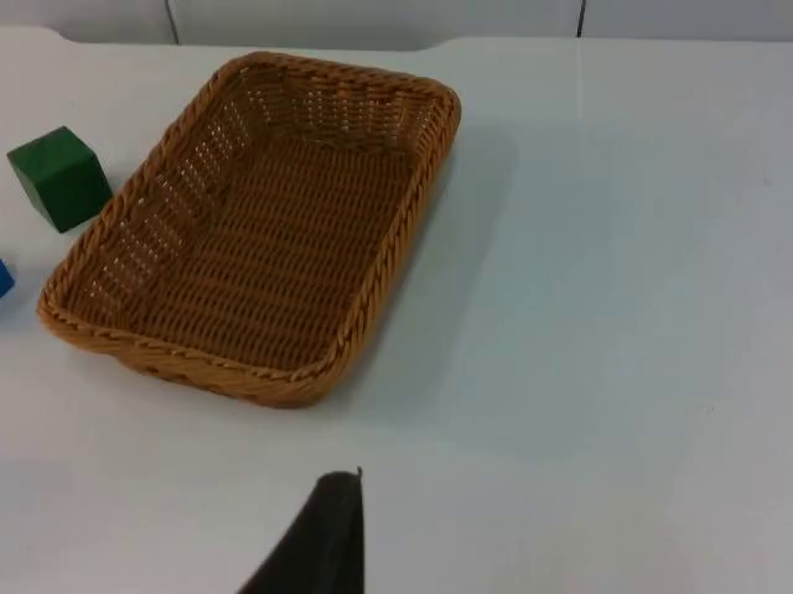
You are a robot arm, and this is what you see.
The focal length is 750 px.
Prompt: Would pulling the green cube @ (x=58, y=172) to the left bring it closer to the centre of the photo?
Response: no

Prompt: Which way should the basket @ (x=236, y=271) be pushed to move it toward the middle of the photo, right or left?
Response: right

